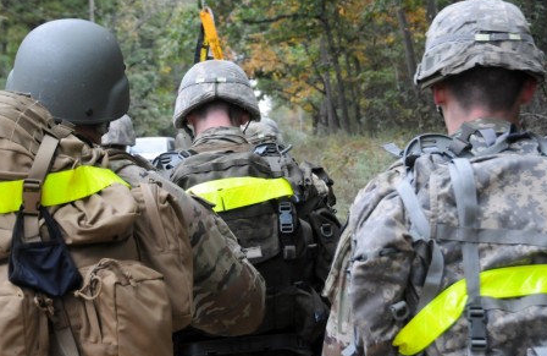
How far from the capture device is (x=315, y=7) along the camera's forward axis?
68.7 feet

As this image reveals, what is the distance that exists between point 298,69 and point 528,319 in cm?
2470

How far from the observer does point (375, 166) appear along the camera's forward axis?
525 inches

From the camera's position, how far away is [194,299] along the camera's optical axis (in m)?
2.73

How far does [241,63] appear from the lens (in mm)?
25481

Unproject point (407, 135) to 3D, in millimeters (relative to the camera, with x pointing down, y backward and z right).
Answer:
(-881, -16933, 2742)

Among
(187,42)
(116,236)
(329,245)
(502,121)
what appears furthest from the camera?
(187,42)

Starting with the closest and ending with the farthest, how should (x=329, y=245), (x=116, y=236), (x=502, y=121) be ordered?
(x=116, y=236), (x=502, y=121), (x=329, y=245)

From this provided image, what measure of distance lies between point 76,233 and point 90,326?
241 mm

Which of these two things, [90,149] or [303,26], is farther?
[303,26]

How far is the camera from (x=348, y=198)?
11.8 metres

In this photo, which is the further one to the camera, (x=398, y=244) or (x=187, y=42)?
(x=187, y=42)

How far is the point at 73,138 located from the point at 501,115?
1.36 metres

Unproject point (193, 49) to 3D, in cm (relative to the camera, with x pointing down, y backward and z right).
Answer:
(-303, -1913, -189)

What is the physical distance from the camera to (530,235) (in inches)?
90.7

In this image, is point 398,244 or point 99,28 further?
point 99,28

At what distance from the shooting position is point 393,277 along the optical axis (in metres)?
2.30

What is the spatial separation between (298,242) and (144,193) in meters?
1.57

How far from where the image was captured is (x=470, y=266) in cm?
230

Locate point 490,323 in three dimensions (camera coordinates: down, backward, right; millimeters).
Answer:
(394, -2269, 587)

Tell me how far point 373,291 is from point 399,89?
19.3m

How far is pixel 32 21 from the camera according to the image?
3229 centimetres

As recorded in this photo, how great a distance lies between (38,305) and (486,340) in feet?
3.92
